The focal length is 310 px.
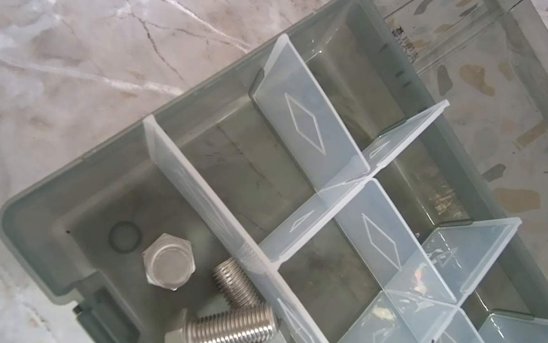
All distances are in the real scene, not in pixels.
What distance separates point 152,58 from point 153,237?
0.10 metres

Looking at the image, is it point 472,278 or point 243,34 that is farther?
point 243,34

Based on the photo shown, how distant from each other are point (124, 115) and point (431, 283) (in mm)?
178

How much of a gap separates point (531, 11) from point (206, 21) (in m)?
0.30

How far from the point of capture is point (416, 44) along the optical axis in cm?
25.3

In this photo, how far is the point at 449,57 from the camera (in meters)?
0.26

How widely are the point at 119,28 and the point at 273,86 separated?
9.3 cm

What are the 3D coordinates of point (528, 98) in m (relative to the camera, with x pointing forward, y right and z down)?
(0.288, 0.223, -0.059)

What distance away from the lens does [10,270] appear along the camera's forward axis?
13.7 cm

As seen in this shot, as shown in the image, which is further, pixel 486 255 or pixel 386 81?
pixel 386 81

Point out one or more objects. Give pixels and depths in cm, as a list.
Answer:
- pale divider [307,117]: 15.9 cm
- lid [541,103]: 29.2 cm
- organiser box [37,236]: 10.7 cm

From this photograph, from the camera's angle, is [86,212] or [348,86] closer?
[86,212]

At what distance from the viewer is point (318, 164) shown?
17.4cm

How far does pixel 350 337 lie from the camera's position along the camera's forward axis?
17.5 cm

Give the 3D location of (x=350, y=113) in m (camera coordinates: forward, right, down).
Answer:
(0.215, 0.050, -0.035)

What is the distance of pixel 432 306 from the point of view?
0.15 metres

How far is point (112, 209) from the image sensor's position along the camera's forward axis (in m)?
0.15

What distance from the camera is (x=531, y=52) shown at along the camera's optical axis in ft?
0.99
